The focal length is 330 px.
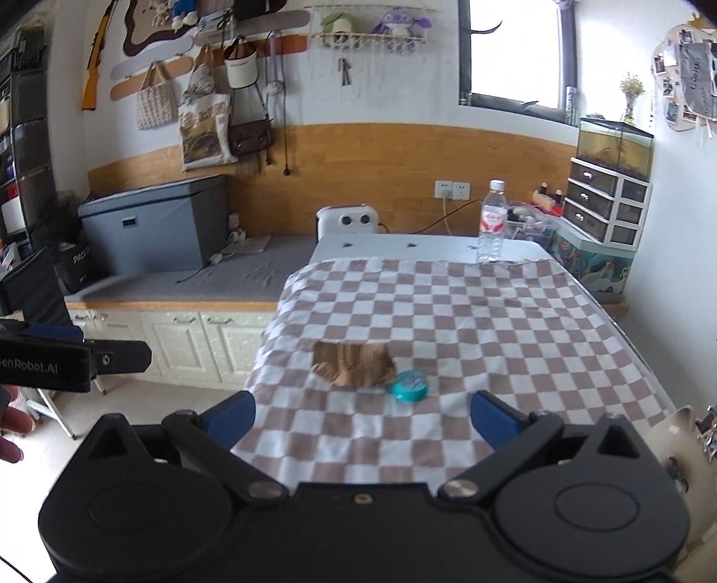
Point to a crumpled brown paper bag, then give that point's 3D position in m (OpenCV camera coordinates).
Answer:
(354, 363), at (-0.015, 0.071, 0.446)

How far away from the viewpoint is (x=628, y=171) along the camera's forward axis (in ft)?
2.792

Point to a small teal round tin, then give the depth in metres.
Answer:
(409, 387), 0.435 metres

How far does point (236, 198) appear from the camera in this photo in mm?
1480

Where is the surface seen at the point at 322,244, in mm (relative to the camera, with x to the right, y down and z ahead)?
(-122, -190, 926)

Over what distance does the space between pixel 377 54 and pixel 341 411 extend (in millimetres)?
1441

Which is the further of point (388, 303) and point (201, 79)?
point (201, 79)

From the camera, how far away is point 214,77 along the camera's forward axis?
1136mm

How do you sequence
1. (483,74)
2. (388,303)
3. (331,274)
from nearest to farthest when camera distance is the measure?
(388,303) < (331,274) < (483,74)

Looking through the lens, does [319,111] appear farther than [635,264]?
Yes

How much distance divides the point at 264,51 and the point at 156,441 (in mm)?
1628

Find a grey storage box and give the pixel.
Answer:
[157, 224]

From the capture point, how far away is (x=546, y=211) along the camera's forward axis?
1313mm

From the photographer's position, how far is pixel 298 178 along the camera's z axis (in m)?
1.442

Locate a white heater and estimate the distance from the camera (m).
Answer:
(347, 224), 1.176 m

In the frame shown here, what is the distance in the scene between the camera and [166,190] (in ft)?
3.645

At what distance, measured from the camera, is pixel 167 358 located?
1.323 metres

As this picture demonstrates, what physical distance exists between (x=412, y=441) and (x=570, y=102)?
177.3cm

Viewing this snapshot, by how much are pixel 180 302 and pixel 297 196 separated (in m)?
0.733

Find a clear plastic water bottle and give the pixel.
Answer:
(492, 222)

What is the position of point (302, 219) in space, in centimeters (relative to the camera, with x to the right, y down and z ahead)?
(-30.6, -44.5, 154.8)

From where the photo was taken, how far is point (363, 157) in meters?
1.392

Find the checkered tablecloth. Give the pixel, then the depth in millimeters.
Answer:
(448, 305), 634 millimeters
